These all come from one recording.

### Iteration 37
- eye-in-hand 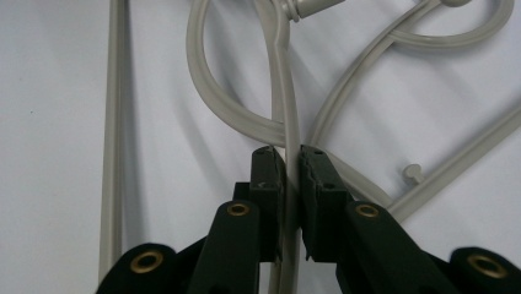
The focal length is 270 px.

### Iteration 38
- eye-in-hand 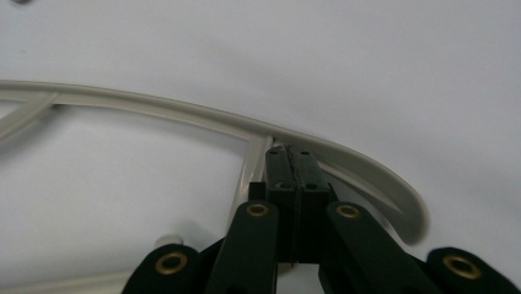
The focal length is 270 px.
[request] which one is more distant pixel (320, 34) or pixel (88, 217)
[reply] Pixel (320, 34), I'd say.
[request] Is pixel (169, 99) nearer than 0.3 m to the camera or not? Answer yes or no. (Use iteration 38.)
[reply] yes
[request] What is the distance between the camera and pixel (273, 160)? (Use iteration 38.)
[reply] 0.103 m from the camera.
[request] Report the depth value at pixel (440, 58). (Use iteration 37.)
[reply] I'd estimate 0.181 m.
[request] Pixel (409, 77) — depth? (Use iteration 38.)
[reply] 0.149 m.
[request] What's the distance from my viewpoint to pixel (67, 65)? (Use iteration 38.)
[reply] It's about 0.145 m away.
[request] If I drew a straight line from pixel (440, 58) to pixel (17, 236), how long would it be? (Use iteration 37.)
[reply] Roughly 0.272 m.
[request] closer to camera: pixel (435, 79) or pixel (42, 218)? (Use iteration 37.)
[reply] Should be pixel (42, 218).
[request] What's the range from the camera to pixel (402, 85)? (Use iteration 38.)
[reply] Close to 0.146 m.
